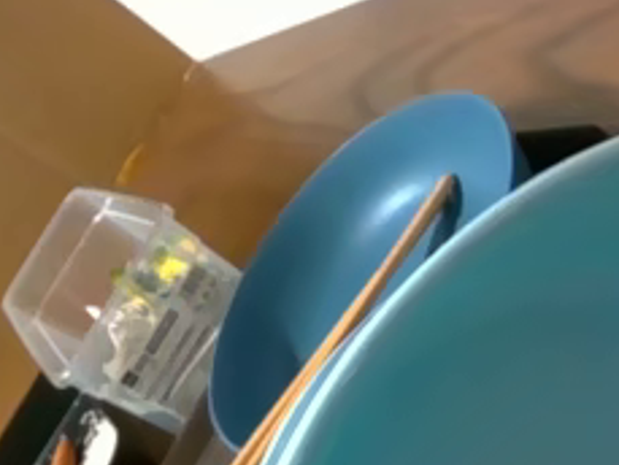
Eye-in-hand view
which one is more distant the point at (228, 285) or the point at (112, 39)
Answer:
The point at (112, 39) is deeper.
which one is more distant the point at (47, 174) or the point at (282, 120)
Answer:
The point at (47, 174) is deeper.
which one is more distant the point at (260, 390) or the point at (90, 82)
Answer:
The point at (90, 82) is deeper.
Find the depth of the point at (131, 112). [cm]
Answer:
Somewhere near 113.3 centimetres.
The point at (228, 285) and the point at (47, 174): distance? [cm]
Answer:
It's about 60.8 centimetres.
